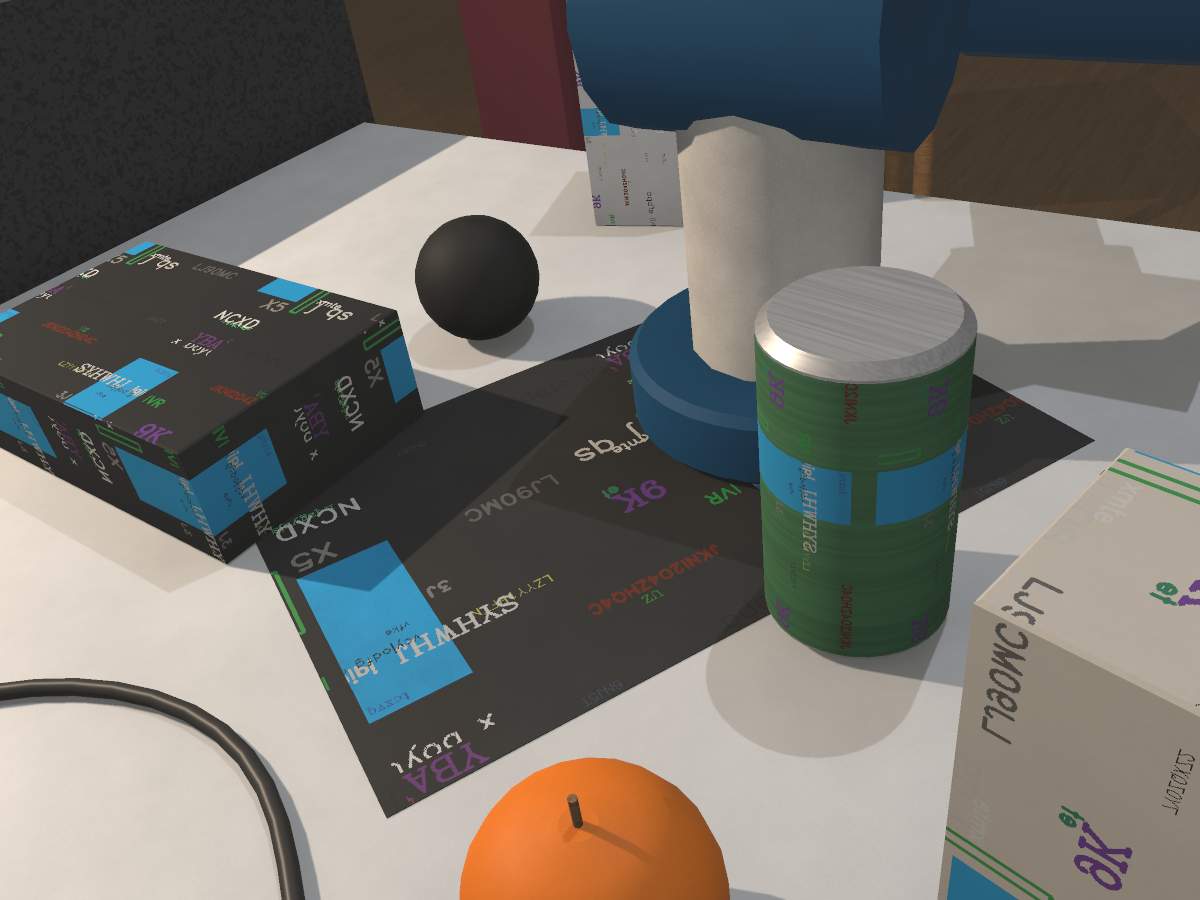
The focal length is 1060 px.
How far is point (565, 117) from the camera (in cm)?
223.2
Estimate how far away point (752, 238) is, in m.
0.413
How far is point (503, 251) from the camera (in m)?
0.543
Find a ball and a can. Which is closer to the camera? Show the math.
Ball: at (477, 277), depth ≈ 53.8 cm
Can: at (862, 455), depth ≈ 31.2 cm
Depths: 31.2 < 53.8
Closer to the camera: can
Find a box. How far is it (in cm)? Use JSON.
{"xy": [200, 391], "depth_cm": 45.4}
